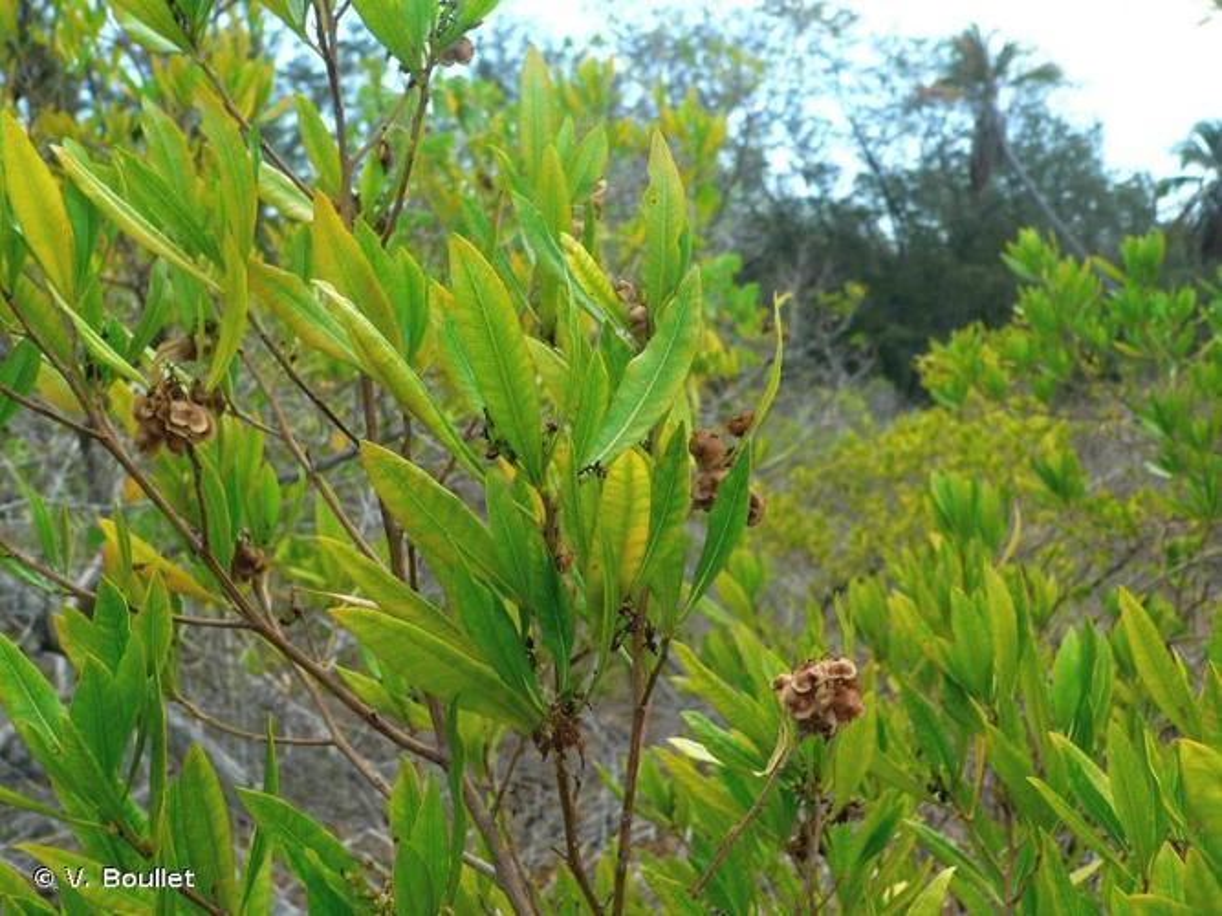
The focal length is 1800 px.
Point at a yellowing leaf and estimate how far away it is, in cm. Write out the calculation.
Position in the image: (497, 354)
Opposite edges: (458, 237), (537, 482)
Apparent size = √((537 - 458)² + (482 - 237)²) = 257 px
Real size ≈ 8.2 cm
Distance = focal length · real size / apparent size = 1800 · 8.2 / 257 = 57.4 cm
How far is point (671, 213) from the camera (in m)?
0.642
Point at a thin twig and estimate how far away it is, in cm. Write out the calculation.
Position in the image: (308, 464)
Opposite edges: (242, 354), (374, 561)
Apparent size = √((374 - 242)² + (561 - 354)²) = 246 px
Real size ≈ 9.8 cm
Distance = focal length · real size / apparent size = 1800 · 9.8 / 246 = 71.7 cm
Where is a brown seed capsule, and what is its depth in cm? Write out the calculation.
Position in the image: (821, 695)
Opposite edges: (777, 695), (860, 695)
Apparent size = 860 - 777 = 83 px
Real size ≈ 2.9 cm
Distance = focal length · real size / apparent size = 1800 · 2.9 / 83 = 62.9 cm
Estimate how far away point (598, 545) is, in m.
0.578
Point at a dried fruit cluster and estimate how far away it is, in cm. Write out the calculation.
Position in the image: (719, 464)
Opposite edges: (715, 431), (750, 526)
Apparent size = √((750 - 715)² + (526 - 431)²) = 101 px
Real size ≈ 3.6 cm
Distance = focal length · real size / apparent size = 1800 · 3.6 / 101 = 64.2 cm
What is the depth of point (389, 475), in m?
0.570
